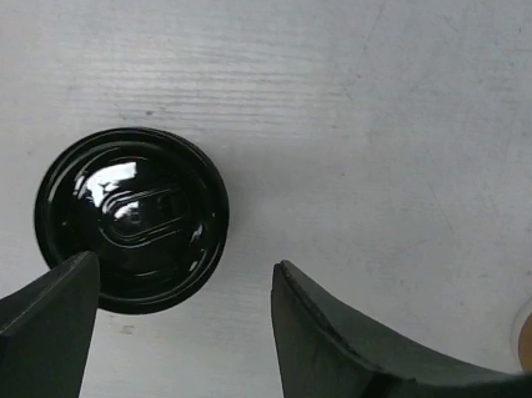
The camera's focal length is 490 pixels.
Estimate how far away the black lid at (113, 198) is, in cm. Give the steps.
Actual span ≈ 8.9 cm
Endpoints: (60, 155), (209, 276)
Span in the image = sqrt((209 - 60)^2 + (276 - 155)^2) = 192 px
Depth = focal length * actual span / span in the image = 490 * 8.9 / 192 = 22.7 cm
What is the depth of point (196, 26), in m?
0.267
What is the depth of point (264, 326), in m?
0.292
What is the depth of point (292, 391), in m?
0.112
